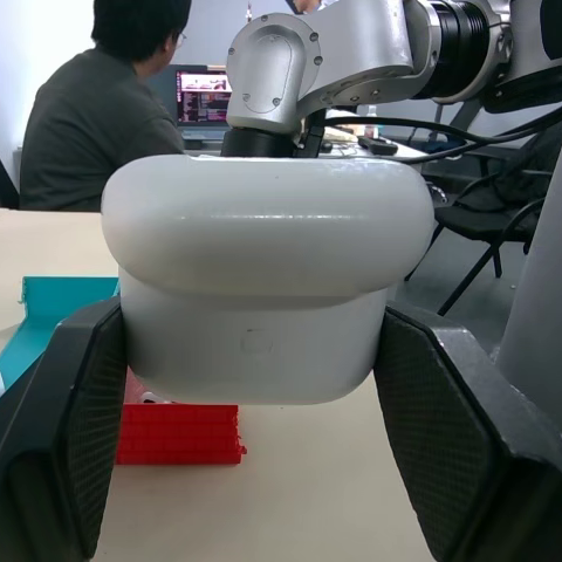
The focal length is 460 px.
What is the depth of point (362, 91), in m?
0.276
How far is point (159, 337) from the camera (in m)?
0.087
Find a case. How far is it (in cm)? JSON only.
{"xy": [265, 281], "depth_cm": 7.4}
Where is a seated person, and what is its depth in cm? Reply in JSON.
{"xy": [108, 117], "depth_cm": 89.8}
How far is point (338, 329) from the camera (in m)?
0.083
